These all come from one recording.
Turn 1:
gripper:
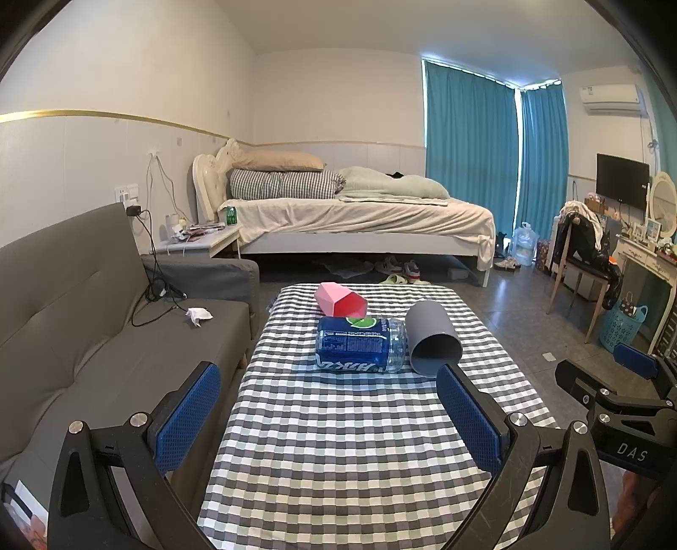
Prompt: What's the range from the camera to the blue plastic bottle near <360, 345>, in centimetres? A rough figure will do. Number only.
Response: 31

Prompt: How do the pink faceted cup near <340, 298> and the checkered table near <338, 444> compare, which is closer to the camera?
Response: checkered table

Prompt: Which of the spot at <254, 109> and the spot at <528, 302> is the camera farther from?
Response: spot at <254, 109>

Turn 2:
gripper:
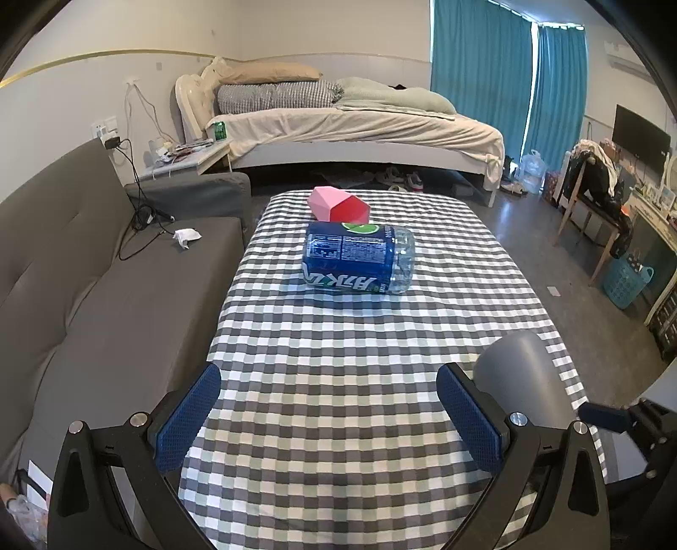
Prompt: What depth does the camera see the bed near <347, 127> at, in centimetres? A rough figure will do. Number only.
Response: 134

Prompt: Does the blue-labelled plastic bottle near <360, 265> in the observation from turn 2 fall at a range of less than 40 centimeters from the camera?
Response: yes

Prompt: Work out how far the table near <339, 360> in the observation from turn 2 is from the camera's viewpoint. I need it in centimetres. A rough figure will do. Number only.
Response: 23

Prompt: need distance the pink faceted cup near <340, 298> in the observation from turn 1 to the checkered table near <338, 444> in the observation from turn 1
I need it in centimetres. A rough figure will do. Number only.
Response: 22

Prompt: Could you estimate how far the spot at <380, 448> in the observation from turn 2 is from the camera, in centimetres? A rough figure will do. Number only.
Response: 17

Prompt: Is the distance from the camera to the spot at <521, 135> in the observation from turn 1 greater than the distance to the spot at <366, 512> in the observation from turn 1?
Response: yes

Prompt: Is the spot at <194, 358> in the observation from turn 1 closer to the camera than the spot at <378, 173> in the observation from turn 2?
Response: yes

